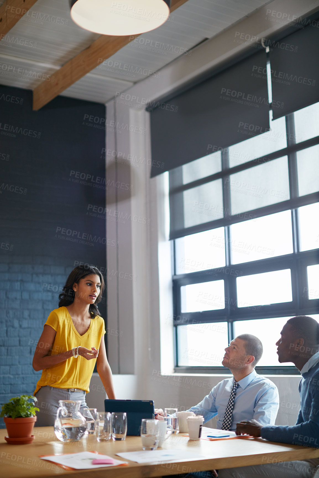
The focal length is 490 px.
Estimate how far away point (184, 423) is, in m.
2.45
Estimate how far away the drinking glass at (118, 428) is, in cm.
210.5
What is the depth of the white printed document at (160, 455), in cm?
179.7
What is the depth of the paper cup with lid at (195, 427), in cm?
221.1
